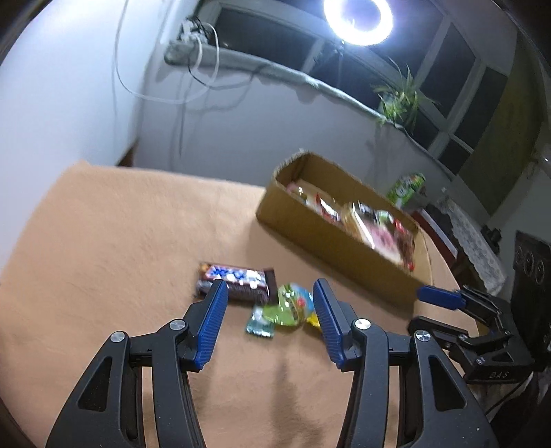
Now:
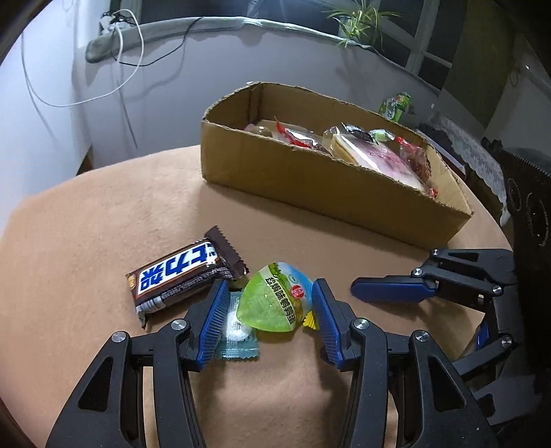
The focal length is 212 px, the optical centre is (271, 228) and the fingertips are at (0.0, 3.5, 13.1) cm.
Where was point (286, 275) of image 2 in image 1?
[295, 291]
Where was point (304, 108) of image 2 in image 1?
[334, 180]
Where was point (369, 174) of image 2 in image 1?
[365, 248]
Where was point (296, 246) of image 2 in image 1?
[311, 282]
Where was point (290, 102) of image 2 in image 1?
[325, 173]
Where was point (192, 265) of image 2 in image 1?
[248, 281]
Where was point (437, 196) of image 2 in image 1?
[412, 269]
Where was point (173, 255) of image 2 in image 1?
[237, 267]
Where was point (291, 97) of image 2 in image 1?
[327, 170]
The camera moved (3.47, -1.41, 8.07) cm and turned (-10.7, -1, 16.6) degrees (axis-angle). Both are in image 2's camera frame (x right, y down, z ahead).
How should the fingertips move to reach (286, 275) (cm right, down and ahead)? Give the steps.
In image 1: (295, 291)
Lens distortion: small
With the camera's turn undone = (295, 291) rotated by (10.7, 1, -16.6) degrees = (309, 241)
Parallax in y = 241 - 275 = -34 px
Pixels from centre = 241 - 228 = 13 px
Depth = (focal length * move down - pixels from centre * move ahead) / parallax = (212 * (-1.41) - 13 * 8.07) / (-34) = (-298.92 - 104.91) / (-34) = -403.83 / (-34) = 11.9 cm
Right of the camera = (x - centre x) * depth / focal length = (286 - 271) * 11.9 / 212 = 0.8 cm
Down from the camera = (y - centre y) * depth / focal length = (275 - 228) * 11.9 / 212 = 2.6 cm
From the fingertips = (right, down, depth) - fingertips = (0.8, 2.6, 11.9) - (0.0, 3.5, 13.1) = (0.8, -0.9, -1.2) cm
If I closed now, would that point be between the fingertips? maybe
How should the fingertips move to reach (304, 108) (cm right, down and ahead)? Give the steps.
In image 1: (334, 180)
Lens distortion: too large to triangulate
Depth by eye ≈ 25.6 cm
Right of the camera ≈ 4.5 cm
Down from the camera ≈ -16.5 cm
From the fingertips = (right, down, depth) - fingertips = (4.5, -16.5, 25.6) - (0.0, 3.5, 13.1) = (4.5, -20.0, 12.5) cm
If I closed now, would that point be between the fingertips? no
